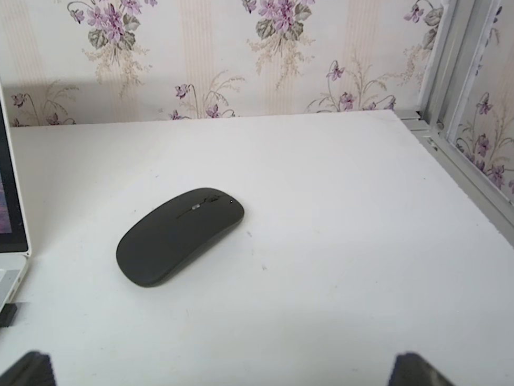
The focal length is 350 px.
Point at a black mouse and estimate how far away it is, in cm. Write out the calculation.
Position in the image: (177, 231)
Edges: (123, 272), (227, 193)
Apparent size = √((227 - 123)² + (272 - 193)²) = 131 px
Actual size ≈ 10.7 cm
Distance from the camera = focal length · actual size / apparent size = 350 · 10.7 / 131 = 28.6 cm
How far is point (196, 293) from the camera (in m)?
0.257
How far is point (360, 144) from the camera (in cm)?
40.2
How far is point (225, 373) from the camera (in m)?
0.211
